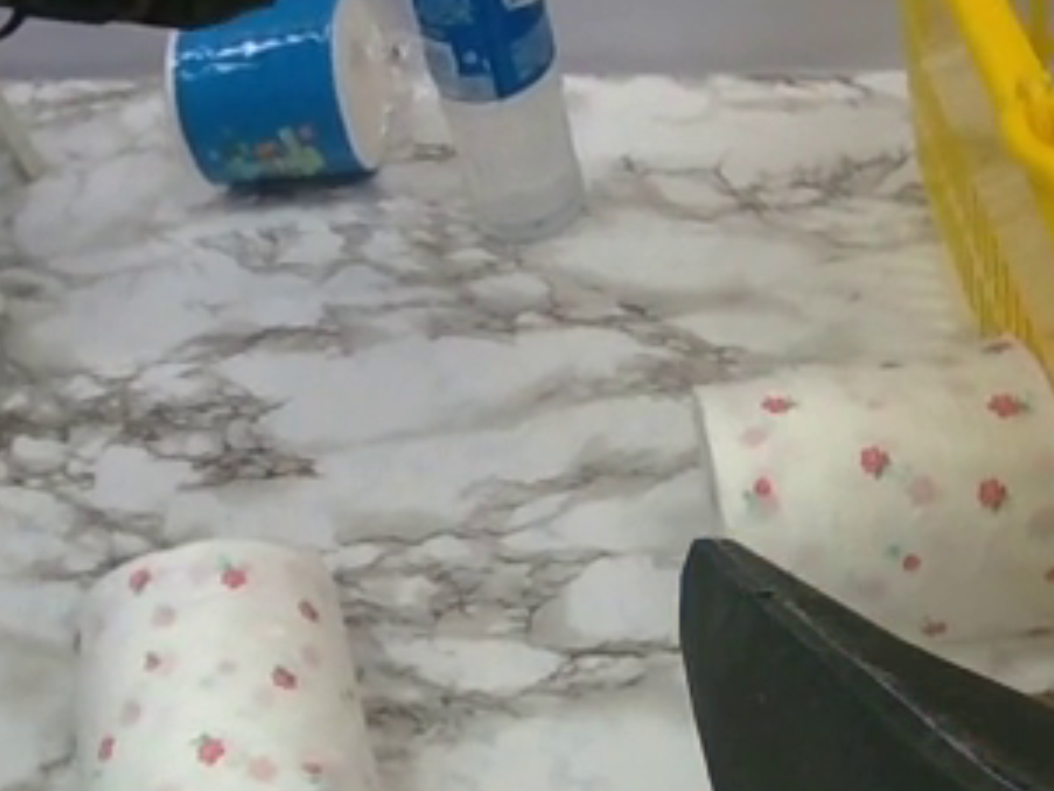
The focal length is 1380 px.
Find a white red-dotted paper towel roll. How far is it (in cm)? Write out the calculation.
Position in the image: (225, 736)
Edges: (82, 754), (366, 741)
Apparent size = √((366 - 82)² + (754 - 741)²) = 284 px
Physical size ≈ 10.0 cm
Distance from the camera = focal length × physical size / apparent size = 1380 × 10.0 / 284 = 48.6 cm
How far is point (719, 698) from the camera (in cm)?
13.4
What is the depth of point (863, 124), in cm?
74.4
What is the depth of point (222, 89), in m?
0.78
